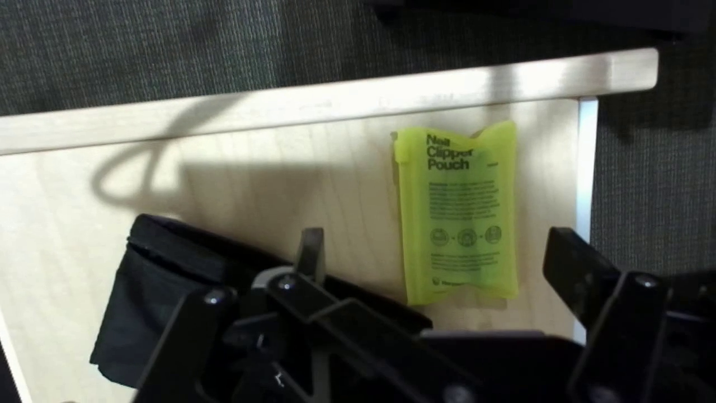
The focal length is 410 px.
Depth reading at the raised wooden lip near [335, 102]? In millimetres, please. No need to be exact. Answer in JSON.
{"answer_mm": 204}
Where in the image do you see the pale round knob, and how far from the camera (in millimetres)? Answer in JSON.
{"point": null, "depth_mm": null}
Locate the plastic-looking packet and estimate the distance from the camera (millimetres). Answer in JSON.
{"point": [458, 215], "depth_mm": 202}
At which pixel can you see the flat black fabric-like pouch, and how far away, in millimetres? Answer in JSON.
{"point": [148, 282], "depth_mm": 195}
